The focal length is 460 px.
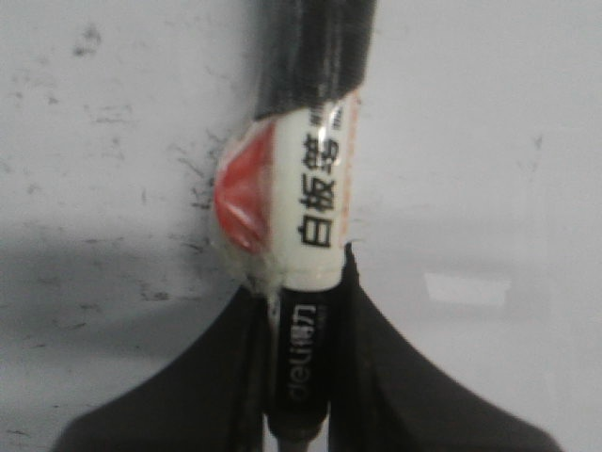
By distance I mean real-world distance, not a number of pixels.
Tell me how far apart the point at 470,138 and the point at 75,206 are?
0.095 meters

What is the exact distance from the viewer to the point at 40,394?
14.7 centimetres

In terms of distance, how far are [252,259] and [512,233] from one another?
6.7 cm

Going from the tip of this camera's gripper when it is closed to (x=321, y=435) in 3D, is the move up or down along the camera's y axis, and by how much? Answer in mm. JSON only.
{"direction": "down", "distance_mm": 35}

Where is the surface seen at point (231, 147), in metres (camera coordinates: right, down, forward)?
(-0.015, -0.013, 0.099)

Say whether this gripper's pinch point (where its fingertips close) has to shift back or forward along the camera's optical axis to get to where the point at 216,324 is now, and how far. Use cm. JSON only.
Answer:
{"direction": "back", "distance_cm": 3.0}

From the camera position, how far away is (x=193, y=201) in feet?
0.372

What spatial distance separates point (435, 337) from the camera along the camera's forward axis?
13.6 centimetres

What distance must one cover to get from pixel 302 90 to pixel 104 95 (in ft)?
0.144

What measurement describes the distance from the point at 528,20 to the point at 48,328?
0.143 m

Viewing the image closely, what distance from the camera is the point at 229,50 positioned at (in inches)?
3.76

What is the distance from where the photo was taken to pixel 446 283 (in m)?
0.126

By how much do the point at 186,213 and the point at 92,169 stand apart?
23 millimetres

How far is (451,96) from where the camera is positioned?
0.329 ft

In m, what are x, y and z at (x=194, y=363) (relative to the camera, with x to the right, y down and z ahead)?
(-0.017, 0.024, 0.072)

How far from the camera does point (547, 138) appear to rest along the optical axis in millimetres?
105

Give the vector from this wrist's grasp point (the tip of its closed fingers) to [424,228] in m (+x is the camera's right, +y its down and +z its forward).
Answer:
(0.032, -0.028, 0.001)

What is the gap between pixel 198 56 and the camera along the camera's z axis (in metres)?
0.096

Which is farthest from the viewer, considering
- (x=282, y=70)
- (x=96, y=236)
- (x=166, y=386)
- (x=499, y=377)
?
(x=499, y=377)

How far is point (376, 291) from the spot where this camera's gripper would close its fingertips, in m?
0.026

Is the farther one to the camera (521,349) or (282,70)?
(521,349)

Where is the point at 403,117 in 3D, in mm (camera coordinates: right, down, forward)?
(23, -20, 103)

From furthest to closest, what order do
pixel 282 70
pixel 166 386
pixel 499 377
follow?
pixel 499 377
pixel 282 70
pixel 166 386

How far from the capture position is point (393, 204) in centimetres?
11.4

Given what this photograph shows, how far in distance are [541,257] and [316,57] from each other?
8.0 centimetres

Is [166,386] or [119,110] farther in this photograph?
[119,110]

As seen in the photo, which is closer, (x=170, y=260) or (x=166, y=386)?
(x=166, y=386)
